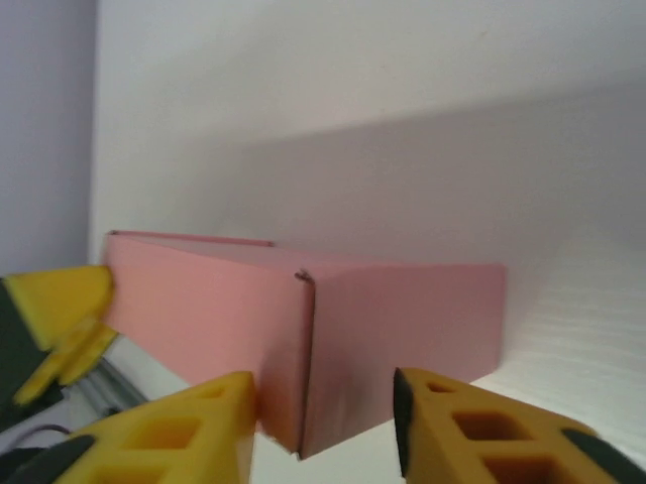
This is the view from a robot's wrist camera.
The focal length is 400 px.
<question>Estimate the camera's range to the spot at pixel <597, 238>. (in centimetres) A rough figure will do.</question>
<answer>~13 cm</answer>
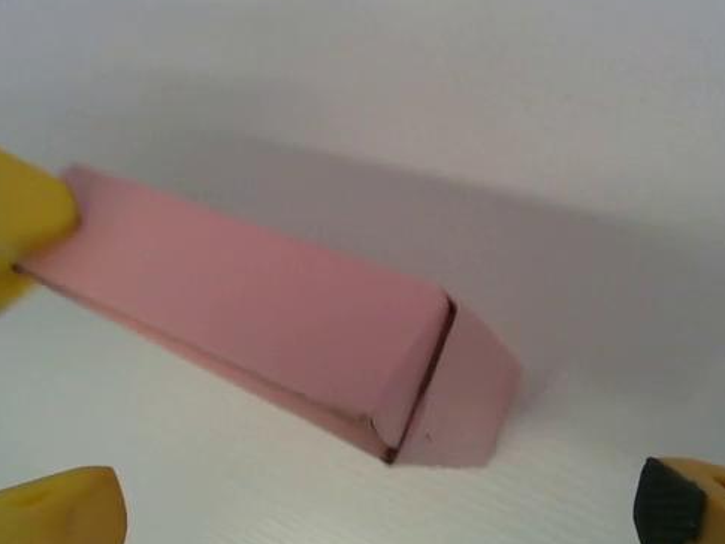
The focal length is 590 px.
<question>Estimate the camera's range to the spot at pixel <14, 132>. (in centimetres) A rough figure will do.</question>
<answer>~37 cm</answer>
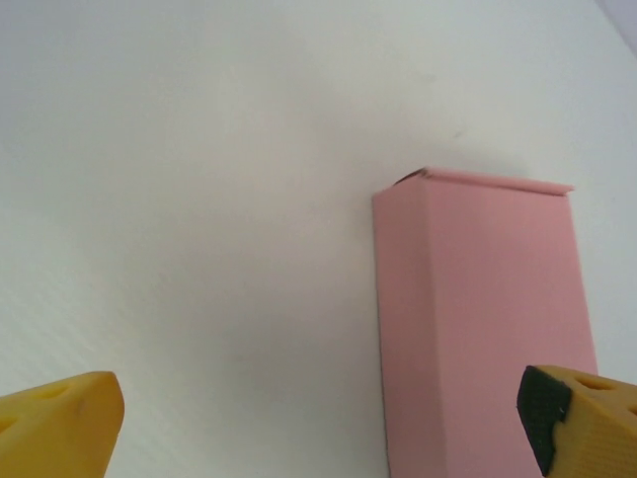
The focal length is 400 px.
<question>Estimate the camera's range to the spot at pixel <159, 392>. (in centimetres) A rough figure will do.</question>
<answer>~15 cm</answer>
